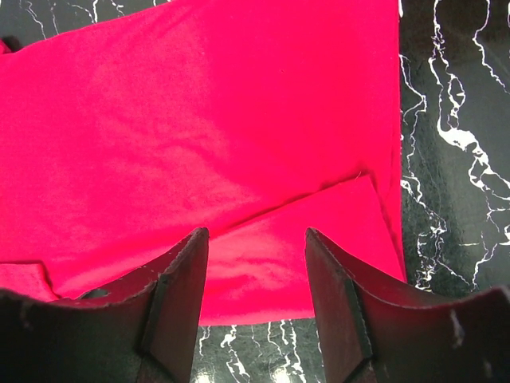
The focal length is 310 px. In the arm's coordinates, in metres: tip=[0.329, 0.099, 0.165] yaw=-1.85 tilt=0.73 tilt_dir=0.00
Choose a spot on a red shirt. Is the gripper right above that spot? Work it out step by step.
Red shirt: pixel (200, 120)
Spot straight below the gripper: (294, 189)
Error right in the picture ≈ -0.090 m
Error up in the picture ≈ 0.065 m
Picture right, in the arm's axes = (cos(yaw), sin(yaw)) = (cos(-1.85), sin(-1.85)) = (-0.276, -0.961)
Picture up, in the arm's axes = (-sin(yaw), cos(yaw)) = (0.961, -0.276)
Move = error right · picture right + error up · picture up = -0.090 · (-0.276, -0.961) + 0.065 · (0.961, -0.276) = (0.087, 0.069) m
Goal = tip + move = (0.329, 0.099) + (0.087, 0.069) = (0.416, 0.168) m
Length of the move = √(0.087² + 0.069²) = 0.111 m
Lined up (within 0.02 m)? 0.111 ≥ 0.02, so no
